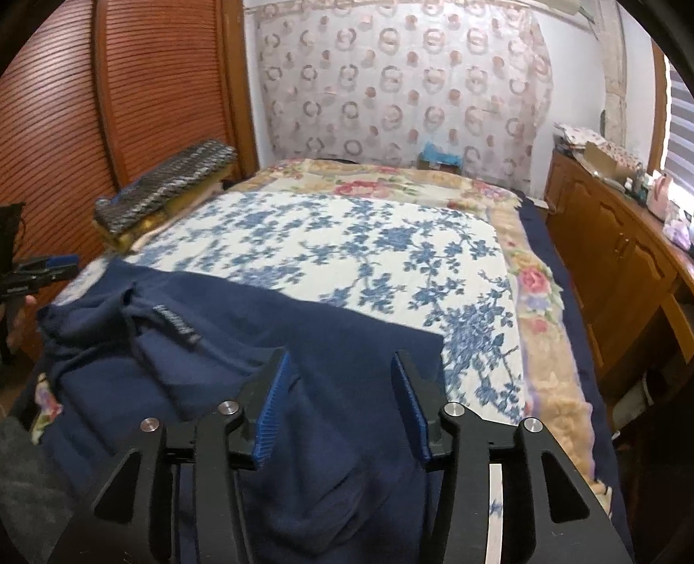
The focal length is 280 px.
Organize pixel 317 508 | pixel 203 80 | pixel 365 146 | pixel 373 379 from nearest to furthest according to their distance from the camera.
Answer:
pixel 317 508
pixel 373 379
pixel 203 80
pixel 365 146

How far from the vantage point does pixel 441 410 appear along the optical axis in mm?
73

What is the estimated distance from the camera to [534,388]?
42.4 centimetres

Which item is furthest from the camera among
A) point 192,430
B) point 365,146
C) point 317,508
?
point 365,146

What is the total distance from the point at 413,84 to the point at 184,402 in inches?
84.85

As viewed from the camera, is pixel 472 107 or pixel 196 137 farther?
pixel 472 107

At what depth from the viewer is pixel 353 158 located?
2.068 metres

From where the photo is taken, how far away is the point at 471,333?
22.8 centimetres

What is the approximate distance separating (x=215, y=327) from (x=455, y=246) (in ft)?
0.964

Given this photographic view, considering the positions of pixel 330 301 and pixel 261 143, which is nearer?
pixel 330 301

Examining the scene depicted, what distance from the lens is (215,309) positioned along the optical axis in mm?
225

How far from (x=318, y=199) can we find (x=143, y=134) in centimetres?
90.1

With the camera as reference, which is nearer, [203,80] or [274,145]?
[203,80]

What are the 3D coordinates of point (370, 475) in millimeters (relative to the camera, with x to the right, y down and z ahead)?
(15, 118, 137)

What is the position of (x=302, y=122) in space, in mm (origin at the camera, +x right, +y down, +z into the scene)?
(-361, -1317, 1973)

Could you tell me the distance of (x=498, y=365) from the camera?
0.653 feet

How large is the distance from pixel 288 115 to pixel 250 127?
35.5cm

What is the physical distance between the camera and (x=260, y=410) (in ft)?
0.243

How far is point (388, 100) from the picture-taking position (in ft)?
5.577

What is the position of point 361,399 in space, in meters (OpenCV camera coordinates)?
(0.010, 0.083, 0.181)

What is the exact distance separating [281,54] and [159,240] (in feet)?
6.999

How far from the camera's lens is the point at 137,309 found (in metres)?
0.200

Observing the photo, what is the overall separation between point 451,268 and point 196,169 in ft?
1.547
